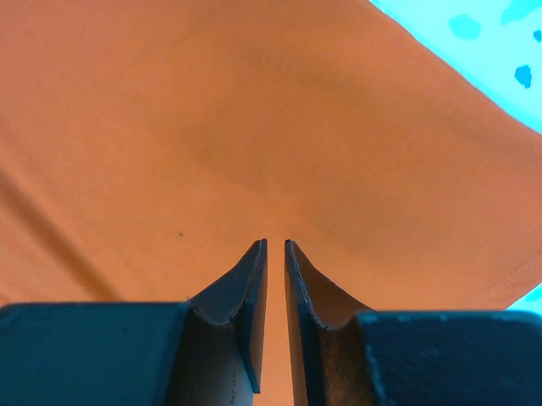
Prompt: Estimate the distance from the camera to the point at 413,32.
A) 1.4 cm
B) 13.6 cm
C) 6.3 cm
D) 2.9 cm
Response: B) 13.6 cm

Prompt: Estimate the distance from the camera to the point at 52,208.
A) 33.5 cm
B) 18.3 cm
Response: B) 18.3 cm

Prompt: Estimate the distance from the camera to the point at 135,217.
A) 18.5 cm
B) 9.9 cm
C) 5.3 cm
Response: A) 18.5 cm

